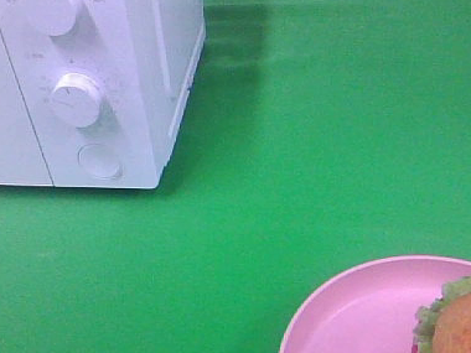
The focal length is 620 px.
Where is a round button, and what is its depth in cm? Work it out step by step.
Location: (98, 159)
Edge pixels: (78, 161), (119, 161)
Apparent span = 119 - 78 = 41 px
Physical span ≈ 3.5 cm
Distance from the camera = focal length · physical span / apparent span = 620 · 3.5 / 41 = 52.9 cm
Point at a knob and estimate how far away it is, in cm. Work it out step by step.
Location: (51, 1)
Edge pixels: (22, 6), (81, 6)
Apparent span = 81 - 22 = 59 px
Physical span ≈ 3.8 cm
Distance from the camera = focal length · physical span / apparent span = 620 · 3.8 / 59 = 39.9 cm
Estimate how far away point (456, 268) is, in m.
0.447
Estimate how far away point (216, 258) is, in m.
0.493
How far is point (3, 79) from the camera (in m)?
0.474
